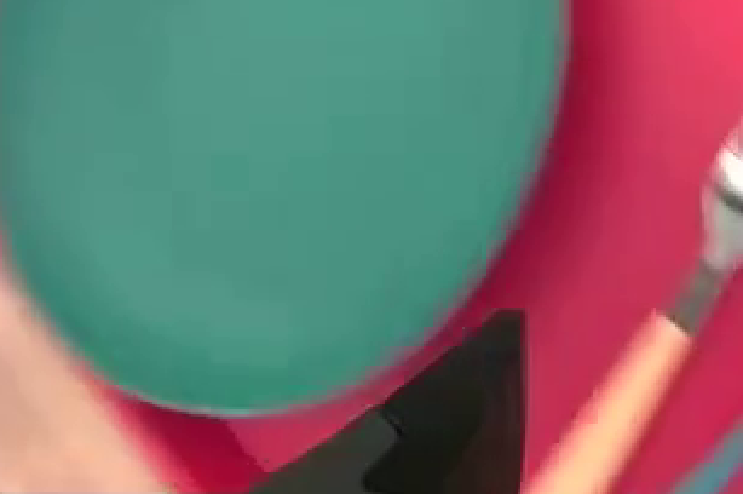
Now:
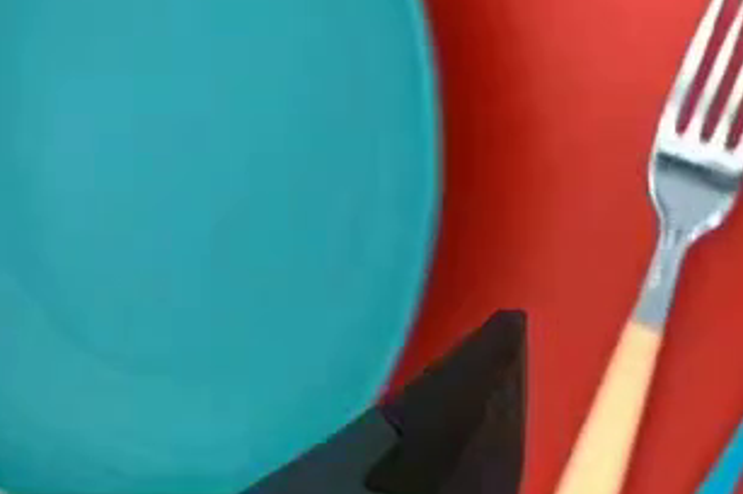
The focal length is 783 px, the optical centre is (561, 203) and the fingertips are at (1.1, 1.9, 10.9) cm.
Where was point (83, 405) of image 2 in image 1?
[166, 292]
